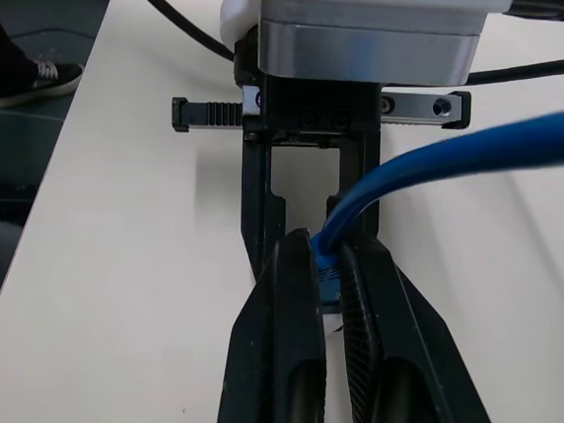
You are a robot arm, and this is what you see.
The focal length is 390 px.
- Tell me which of pixel (x=377, y=190) and pixel (x=446, y=105) is more distant from the lens.
- pixel (x=446, y=105)
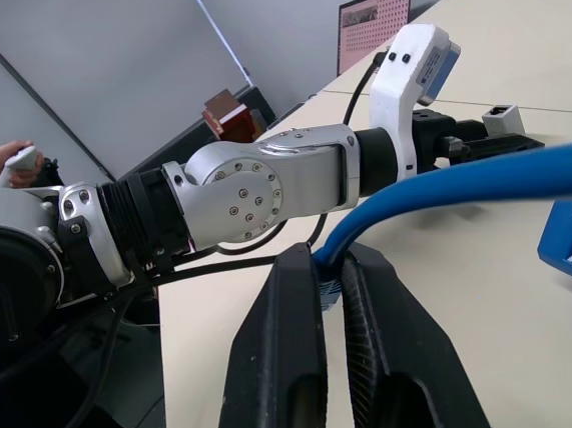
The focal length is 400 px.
- Tell me which of pixel (x=529, y=128) and pixel (x=255, y=310) is more distant from the lens.
- pixel (x=529, y=128)
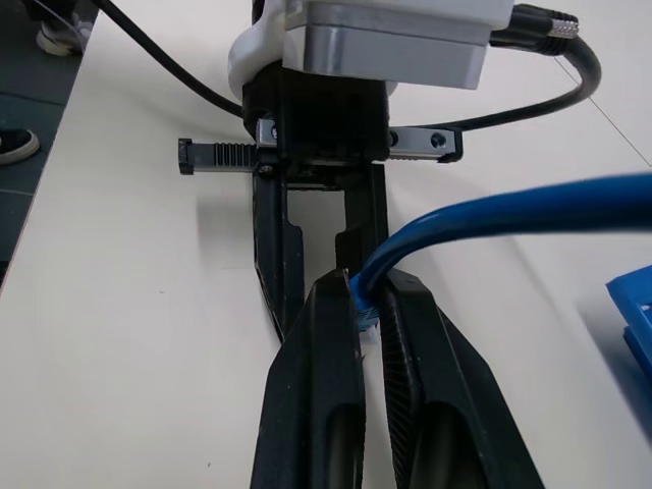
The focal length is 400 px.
- Tell me which of pixel (x=586, y=323) and pixel (x=433, y=351) is more distant from the lens.
- pixel (x=586, y=323)
